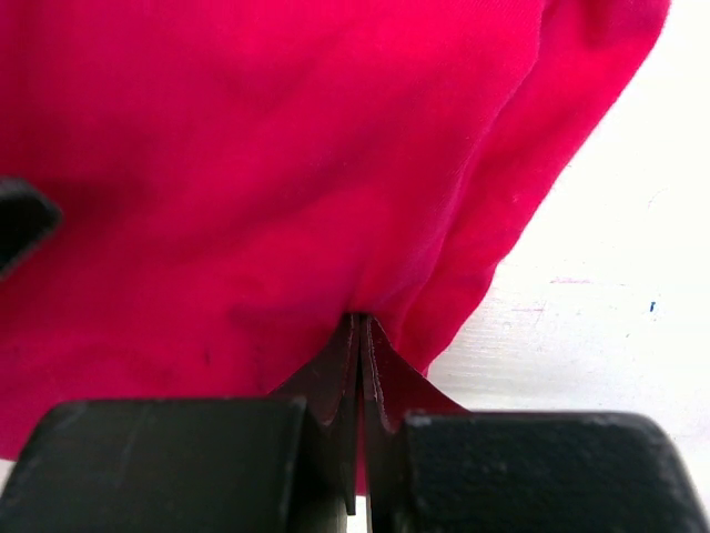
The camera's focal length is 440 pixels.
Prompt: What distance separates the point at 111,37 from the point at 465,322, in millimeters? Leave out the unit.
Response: 138

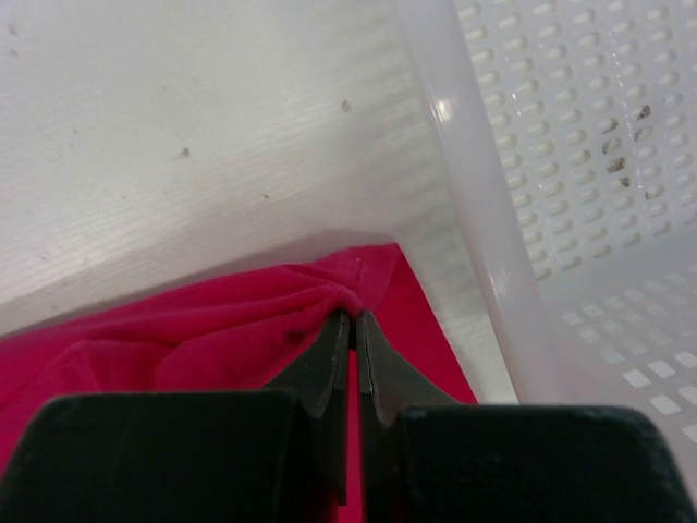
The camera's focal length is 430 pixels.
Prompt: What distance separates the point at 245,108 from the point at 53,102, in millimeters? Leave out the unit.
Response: 84

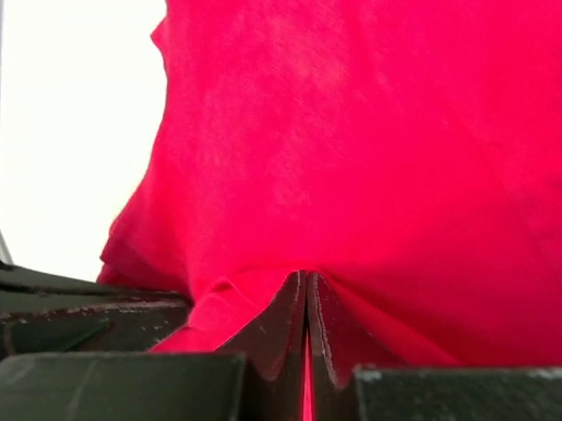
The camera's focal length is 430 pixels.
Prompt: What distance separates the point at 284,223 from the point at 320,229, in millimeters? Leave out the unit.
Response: 16

